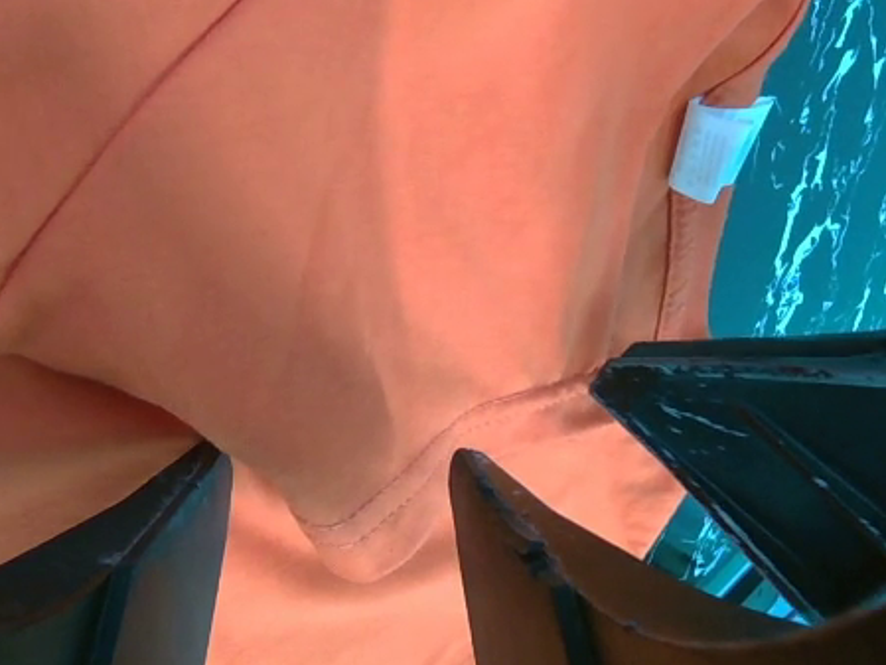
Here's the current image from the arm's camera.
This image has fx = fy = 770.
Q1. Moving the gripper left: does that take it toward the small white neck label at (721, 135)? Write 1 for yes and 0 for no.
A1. 0

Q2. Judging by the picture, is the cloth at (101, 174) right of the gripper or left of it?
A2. left

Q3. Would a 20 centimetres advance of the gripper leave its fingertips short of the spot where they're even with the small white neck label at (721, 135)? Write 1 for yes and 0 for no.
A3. 0

